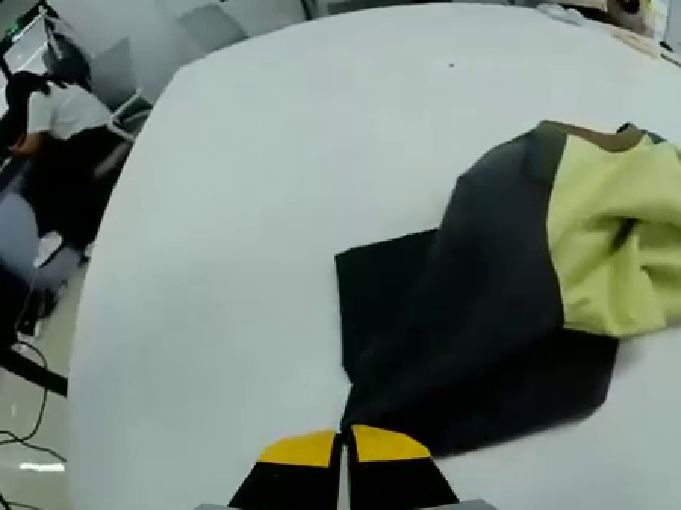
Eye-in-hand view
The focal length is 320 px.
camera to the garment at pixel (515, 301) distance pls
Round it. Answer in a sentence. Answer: The garment at pixel (515, 301) sits 12 cm from the camera.
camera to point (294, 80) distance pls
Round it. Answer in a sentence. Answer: Point (294, 80) sits 41 cm from the camera.
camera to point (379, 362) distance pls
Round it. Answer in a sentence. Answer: Point (379, 362) sits 14 cm from the camera.
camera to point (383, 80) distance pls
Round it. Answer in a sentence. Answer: Point (383, 80) sits 36 cm from the camera.
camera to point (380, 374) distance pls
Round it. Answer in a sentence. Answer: Point (380, 374) sits 13 cm from the camera.
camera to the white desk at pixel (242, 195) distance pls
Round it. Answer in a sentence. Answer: The white desk at pixel (242, 195) sits 26 cm from the camera.
